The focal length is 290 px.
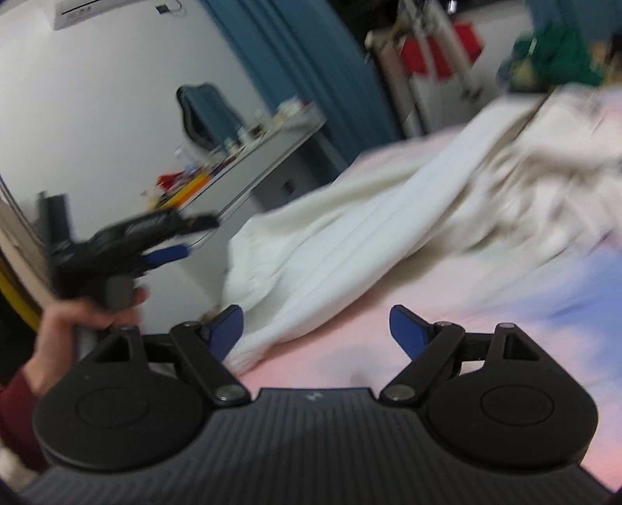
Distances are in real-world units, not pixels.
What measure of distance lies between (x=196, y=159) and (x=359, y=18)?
161.2 cm

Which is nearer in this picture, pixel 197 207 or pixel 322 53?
pixel 197 207

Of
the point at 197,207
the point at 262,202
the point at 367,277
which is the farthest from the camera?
the point at 262,202

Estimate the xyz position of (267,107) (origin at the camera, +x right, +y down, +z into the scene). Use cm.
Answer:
(-41.9, -117.5, 222.8)

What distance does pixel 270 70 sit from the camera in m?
1.966

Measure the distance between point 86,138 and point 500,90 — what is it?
99.11 inches

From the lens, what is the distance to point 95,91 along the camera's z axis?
1.250 meters

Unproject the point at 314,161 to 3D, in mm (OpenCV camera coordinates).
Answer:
(-20, -702, 2351)

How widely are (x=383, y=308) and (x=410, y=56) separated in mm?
1325

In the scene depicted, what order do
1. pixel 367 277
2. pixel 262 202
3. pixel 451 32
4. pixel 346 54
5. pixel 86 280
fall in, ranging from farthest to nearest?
pixel 262 202, pixel 346 54, pixel 451 32, pixel 367 277, pixel 86 280

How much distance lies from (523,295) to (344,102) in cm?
195.7

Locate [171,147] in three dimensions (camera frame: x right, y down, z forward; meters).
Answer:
(-0.973, -0.655, 1.675)

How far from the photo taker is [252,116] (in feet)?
6.968

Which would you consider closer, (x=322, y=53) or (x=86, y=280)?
(x=86, y=280)

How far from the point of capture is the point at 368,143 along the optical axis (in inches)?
79.90

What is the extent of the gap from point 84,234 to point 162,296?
62.6cm

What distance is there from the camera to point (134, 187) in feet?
4.943

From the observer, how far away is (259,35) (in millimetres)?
1785

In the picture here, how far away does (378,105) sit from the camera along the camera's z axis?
5.871ft

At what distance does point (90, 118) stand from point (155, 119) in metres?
0.471

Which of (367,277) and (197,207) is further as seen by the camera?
(197,207)

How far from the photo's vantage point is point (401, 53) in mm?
1155

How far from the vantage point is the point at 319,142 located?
2080 mm
